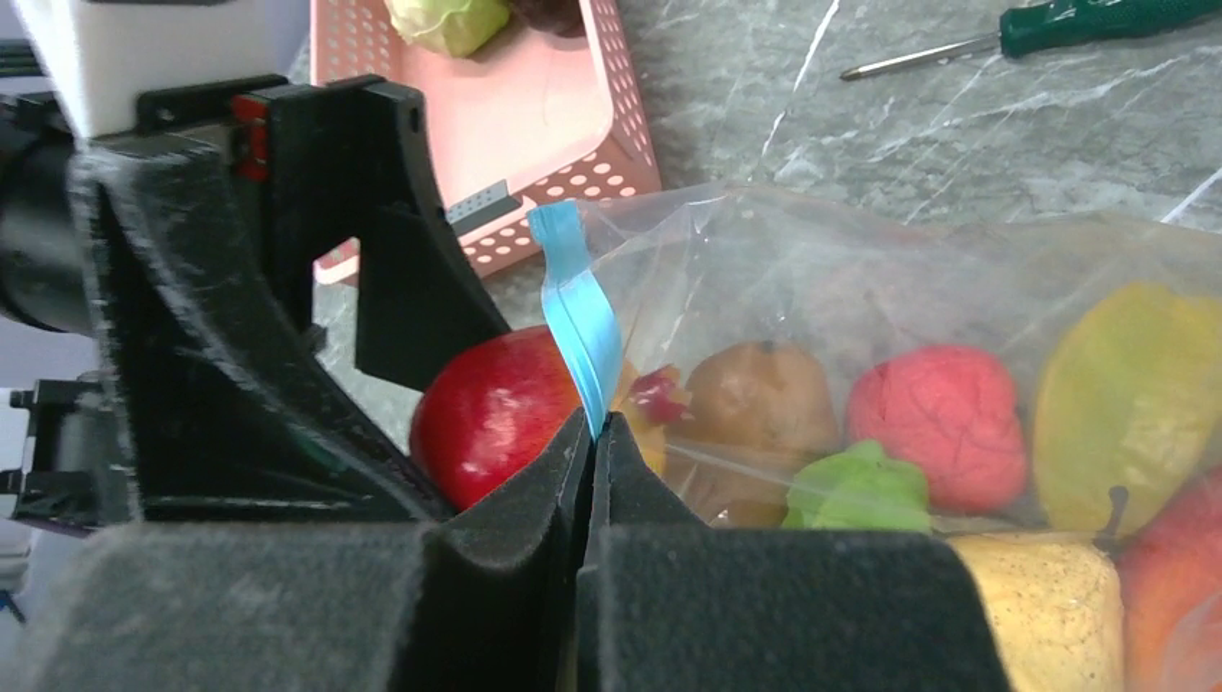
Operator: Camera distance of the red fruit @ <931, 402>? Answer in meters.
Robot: 0.22m from the camera.
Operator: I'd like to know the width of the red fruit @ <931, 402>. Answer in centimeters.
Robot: Around 5cm, I'd say.
